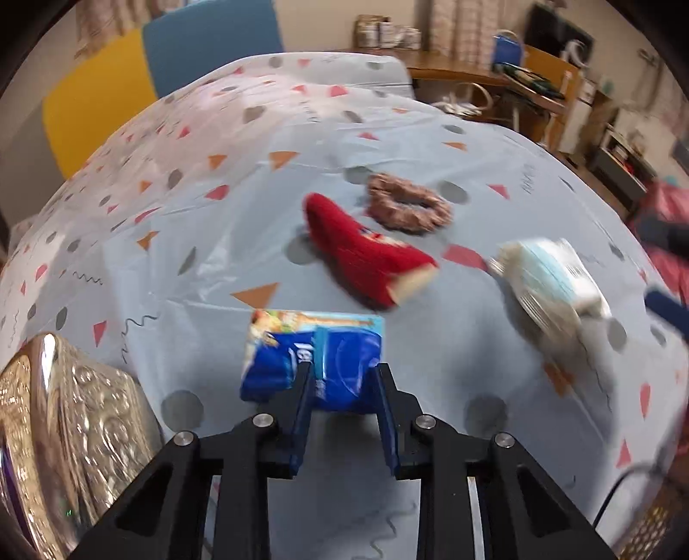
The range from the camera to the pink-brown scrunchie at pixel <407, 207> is 0.200m.
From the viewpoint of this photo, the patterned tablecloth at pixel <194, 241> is 0.207m away.
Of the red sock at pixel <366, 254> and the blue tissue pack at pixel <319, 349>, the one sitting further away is the red sock.
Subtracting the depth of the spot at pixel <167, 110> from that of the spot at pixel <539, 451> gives -0.252m.
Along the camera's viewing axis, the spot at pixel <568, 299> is 0.124m out.
